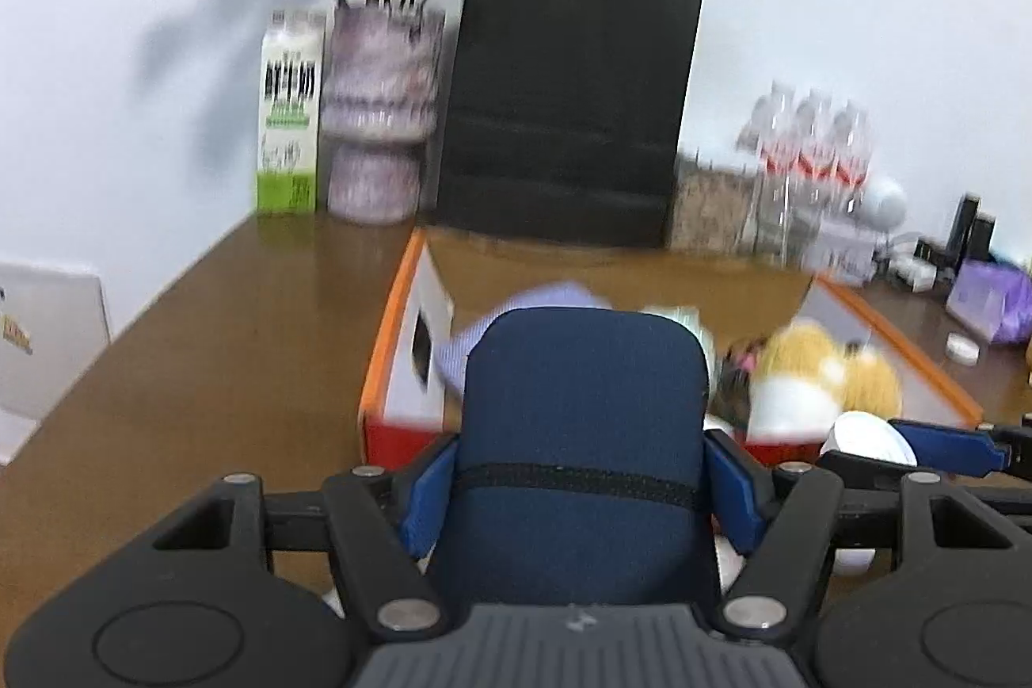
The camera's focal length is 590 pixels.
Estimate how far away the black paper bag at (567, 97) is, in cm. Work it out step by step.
Physical size ≈ 26.0 cm
Edge pixels: (447, 81), (683, 113)
Size in pixels = √((683 - 447)² + (113 - 81)²) = 238 px
Distance from the camera = focal length · physical size / size in pixels = 590 · 26.0 / 238 = 64.5 cm
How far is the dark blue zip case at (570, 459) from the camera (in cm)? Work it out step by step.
Physical size ≈ 5.4 cm
Edge pixels: (451, 466), (704, 452)
Size in pixels = √((704 - 451)² + (466 - 452)²) = 253 px
Distance from the camera = focal length · physical size / size in pixels = 590 · 5.4 / 253 = 12.6 cm
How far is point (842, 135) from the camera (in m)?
0.761
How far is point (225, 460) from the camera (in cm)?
26.9
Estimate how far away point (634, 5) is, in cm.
58.4
